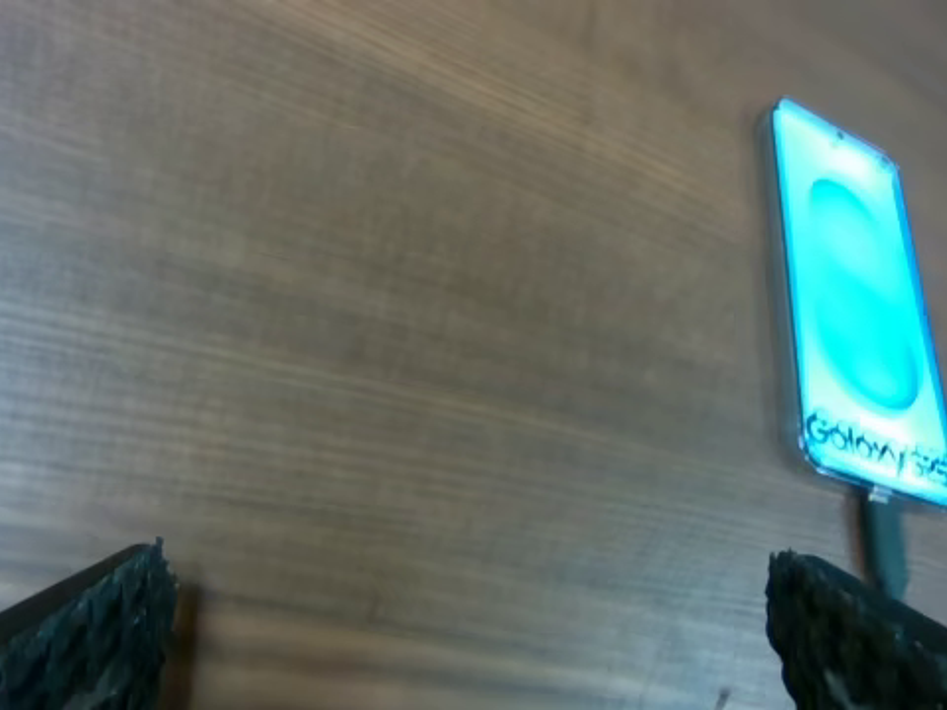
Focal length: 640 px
Q1. How far is it from the fingertips to the phone at [865, 417] (cm)? Answer in a sentence.
A1. I estimate 15.9 cm.

